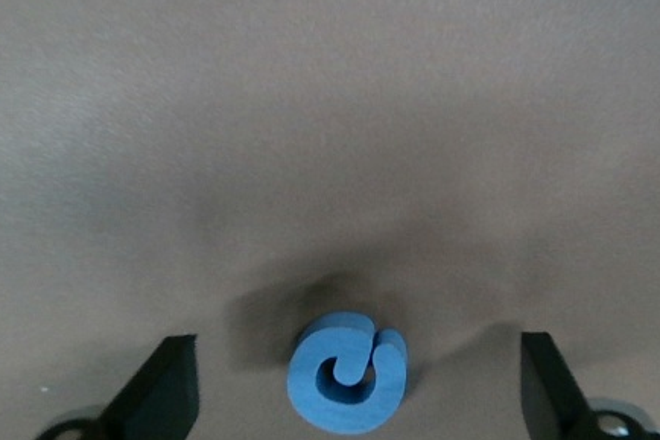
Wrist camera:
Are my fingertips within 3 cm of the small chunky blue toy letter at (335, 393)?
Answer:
yes
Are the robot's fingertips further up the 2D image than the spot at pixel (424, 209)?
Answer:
no
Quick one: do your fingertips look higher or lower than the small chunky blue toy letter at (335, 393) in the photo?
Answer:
higher
